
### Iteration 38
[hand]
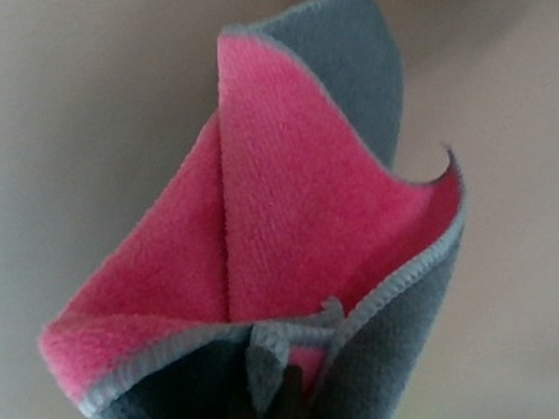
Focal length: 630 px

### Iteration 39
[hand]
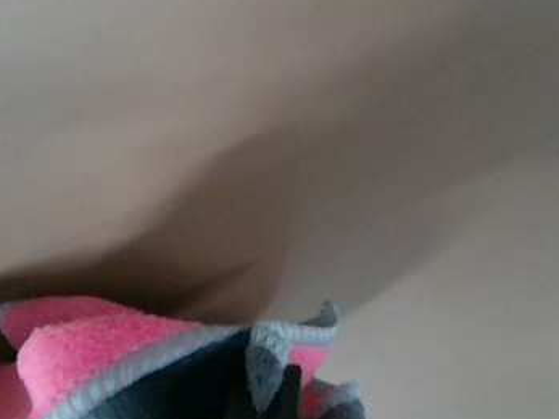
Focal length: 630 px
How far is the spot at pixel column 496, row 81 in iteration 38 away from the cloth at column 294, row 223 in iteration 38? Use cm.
19.8 centimetres

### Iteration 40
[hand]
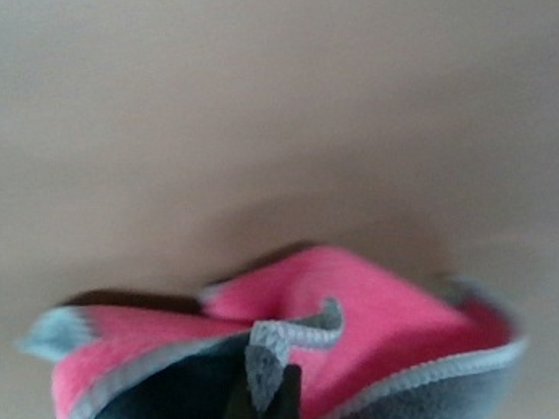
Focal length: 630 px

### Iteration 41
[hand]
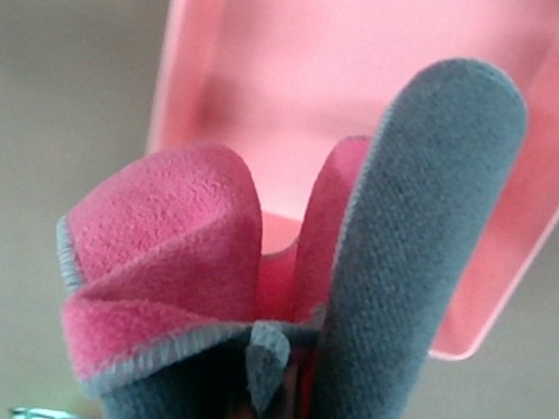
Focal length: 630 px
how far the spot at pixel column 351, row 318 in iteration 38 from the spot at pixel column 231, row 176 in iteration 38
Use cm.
5.4 centimetres
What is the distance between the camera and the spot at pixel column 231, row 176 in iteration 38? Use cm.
17.8 centimetres
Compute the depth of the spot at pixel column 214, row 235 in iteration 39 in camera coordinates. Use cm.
23.4 centimetres
